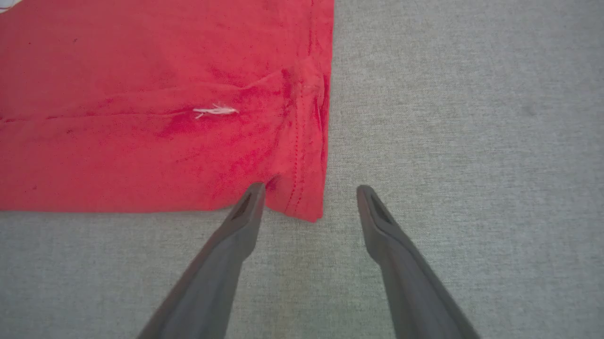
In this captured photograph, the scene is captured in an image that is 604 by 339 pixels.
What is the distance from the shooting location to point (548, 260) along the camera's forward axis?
0.388ft

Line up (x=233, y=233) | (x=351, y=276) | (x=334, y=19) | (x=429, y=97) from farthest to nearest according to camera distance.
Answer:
1. (x=334, y=19)
2. (x=429, y=97)
3. (x=351, y=276)
4. (x=233, y=233)

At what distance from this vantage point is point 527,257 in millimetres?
120

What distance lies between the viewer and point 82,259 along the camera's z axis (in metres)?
0.140

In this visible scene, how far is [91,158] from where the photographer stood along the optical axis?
0.485 feet

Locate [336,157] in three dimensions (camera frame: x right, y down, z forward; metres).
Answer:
(0.022, -0.007, 0.140)

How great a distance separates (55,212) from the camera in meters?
0.146

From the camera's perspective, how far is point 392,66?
6.05 inches

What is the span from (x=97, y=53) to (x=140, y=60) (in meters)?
0.038

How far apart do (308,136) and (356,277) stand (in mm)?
82

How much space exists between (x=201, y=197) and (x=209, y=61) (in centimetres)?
9.5

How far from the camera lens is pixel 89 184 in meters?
0.146

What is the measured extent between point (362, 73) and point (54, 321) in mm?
250

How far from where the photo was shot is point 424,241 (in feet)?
0.411

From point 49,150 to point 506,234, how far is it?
0.949 feet

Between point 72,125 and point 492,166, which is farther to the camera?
point 72,125

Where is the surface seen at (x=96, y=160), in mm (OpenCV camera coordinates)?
(-133, -6, 147)

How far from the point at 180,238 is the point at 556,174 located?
225 millimetres

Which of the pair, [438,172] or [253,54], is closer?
[438,172]

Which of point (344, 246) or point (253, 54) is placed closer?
point (344, 246)

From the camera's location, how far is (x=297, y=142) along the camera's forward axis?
0.430 ft

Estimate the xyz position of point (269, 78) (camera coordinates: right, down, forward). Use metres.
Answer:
(-0.020, -0.059, 0.151)

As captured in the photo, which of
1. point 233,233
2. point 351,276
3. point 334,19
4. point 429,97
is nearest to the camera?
point 233,233
